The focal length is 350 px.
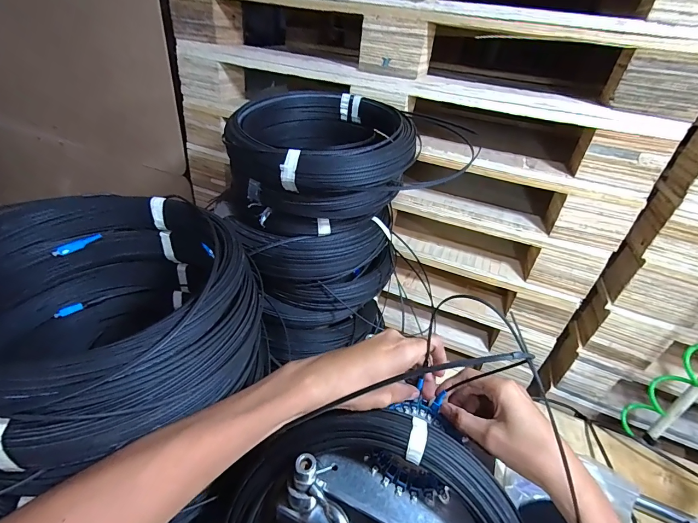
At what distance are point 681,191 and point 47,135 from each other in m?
1.707

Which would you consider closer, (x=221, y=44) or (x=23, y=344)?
(x=23, y=344)

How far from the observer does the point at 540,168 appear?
26.70 inches

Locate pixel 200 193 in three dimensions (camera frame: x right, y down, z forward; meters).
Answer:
(-0.445, -0.204, 1.045)

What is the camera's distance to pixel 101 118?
1.177 meters

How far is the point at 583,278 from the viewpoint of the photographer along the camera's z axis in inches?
28.10

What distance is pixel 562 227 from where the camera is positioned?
68.3 centimetres

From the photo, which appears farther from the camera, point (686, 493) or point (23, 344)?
point (686, 493)

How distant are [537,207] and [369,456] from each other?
738 millimetres

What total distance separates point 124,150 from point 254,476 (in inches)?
52.79

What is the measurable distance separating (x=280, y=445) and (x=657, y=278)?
0.736 meters

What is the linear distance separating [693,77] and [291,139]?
0.664m

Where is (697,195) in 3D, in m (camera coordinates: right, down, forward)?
(0.579, -0.110, 0.579)

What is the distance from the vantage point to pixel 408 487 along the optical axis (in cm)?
33.8

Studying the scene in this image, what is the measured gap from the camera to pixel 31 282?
410 millimetres

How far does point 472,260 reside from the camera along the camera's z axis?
32.32 inches

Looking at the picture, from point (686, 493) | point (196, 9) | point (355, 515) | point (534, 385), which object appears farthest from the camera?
point (534, 385)

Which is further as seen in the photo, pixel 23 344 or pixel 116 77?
pixel 116 77

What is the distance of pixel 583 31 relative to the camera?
0.552 meters

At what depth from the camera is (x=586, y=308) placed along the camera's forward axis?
82.4cm

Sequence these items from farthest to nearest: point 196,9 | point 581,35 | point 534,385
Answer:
point 534,385 > point 196,9 > point 581,35

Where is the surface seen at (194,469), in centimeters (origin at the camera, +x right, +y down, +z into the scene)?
(-11.6, 15.6, 26.2)

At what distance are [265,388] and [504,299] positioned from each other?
29.86 inches
